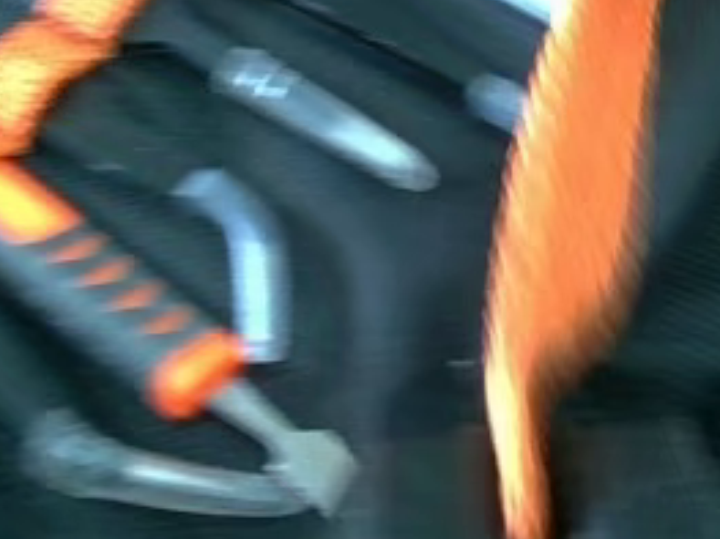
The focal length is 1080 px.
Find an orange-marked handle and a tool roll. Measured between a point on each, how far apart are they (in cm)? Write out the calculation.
Orange-marked handle: at (53, 261), depth ~ 11.4 cm
Tool roll: at (42, 132), depth ~ 12.4 cm
Offset in the image plane ~ 1.6 cm
Depth offset = 12.4 - 11.4 = 1.0 cm
Total distance = sqrt(offset in the image plane**2 + depth offset**2) = sqrt(1.6**2 + 1.0**2) = 1.9 cm
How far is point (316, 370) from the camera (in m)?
0.108
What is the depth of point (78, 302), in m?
0.112
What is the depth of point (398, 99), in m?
0.125
